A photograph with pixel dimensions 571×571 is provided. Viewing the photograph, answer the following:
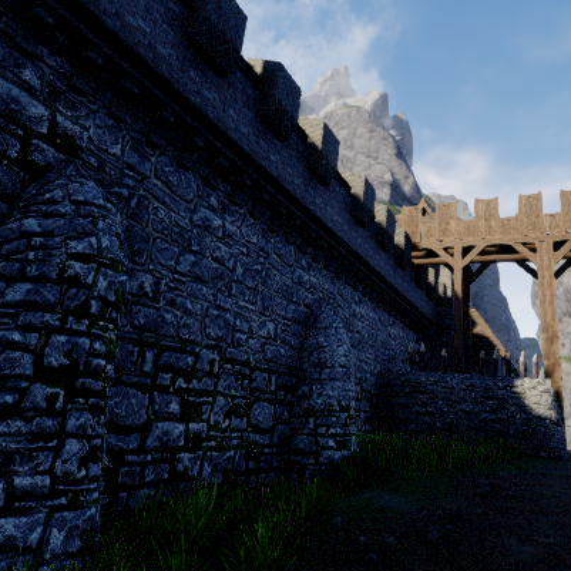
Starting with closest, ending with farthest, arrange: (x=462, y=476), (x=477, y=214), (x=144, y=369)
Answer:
(x=144, y=369)
(x=462, y=476)
(x=477, y=214)

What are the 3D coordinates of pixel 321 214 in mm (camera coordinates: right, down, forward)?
(1294, -2560, 15952)

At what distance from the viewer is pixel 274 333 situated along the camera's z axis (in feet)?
46.2

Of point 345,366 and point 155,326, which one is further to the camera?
point 345,366

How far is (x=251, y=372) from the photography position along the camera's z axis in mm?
13032

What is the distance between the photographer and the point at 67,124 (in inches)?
325

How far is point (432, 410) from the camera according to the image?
20.8 m

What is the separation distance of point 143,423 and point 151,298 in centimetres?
254

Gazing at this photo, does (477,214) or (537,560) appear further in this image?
(477,214)

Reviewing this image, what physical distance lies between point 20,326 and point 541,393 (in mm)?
19410

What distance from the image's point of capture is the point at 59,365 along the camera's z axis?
6.64m

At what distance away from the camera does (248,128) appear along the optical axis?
40.0 feet

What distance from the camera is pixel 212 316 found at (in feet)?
38.2

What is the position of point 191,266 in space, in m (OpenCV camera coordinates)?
(-2.19, -0.47, 10.98)

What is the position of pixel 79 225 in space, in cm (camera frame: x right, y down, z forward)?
(-321, -96, 734)

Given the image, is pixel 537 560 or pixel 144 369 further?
pixel 144 369

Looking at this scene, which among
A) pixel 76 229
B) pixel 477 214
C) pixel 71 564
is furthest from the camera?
pixel 477 214

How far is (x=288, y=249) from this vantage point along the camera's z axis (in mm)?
14919

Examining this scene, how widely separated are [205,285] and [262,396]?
13.2 ft

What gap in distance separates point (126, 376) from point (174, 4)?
26.3 ft

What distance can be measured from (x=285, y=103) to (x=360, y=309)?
10.4 m

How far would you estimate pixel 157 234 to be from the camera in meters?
10.1

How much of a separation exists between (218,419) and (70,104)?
7.77 meters
